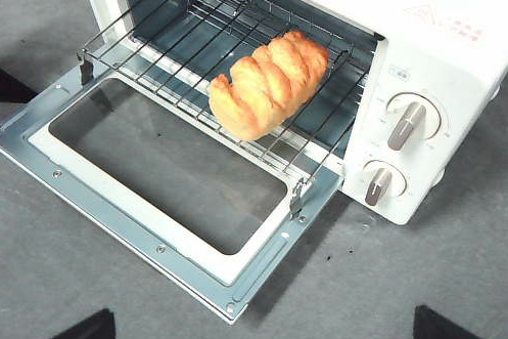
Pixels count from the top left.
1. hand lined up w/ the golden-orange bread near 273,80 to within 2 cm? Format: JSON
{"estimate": false}
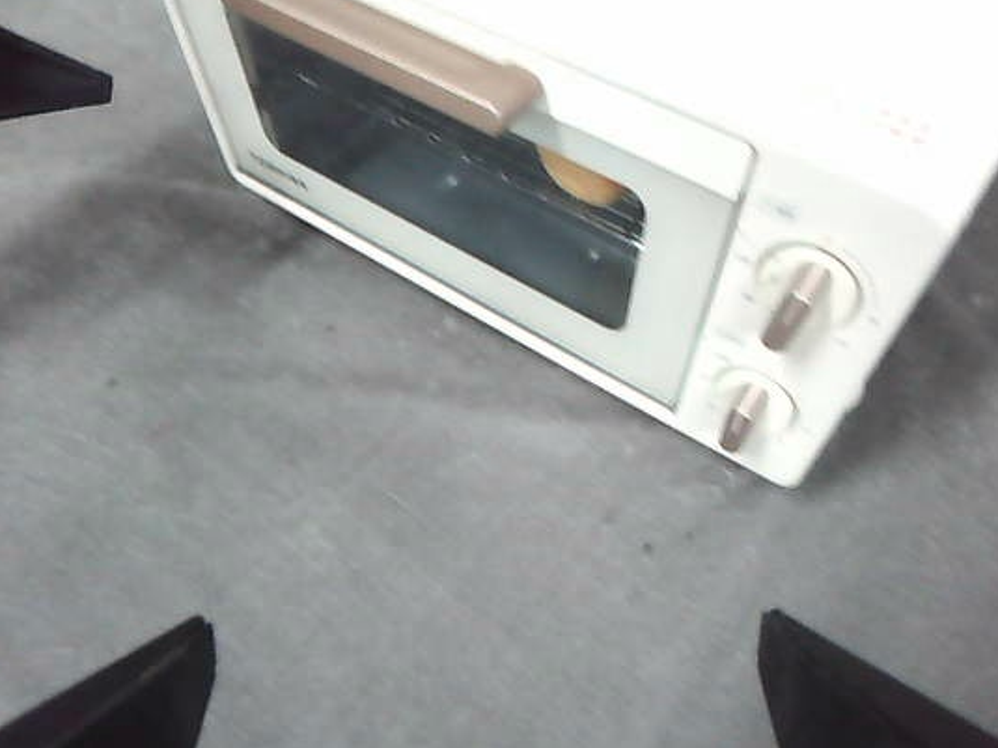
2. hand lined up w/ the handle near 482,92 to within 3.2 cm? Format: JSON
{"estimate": false}
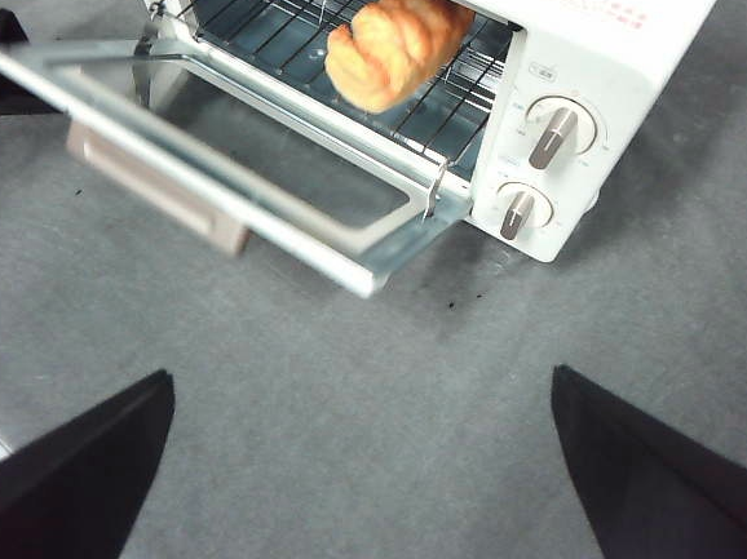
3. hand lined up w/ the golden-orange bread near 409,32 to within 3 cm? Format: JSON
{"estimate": false}
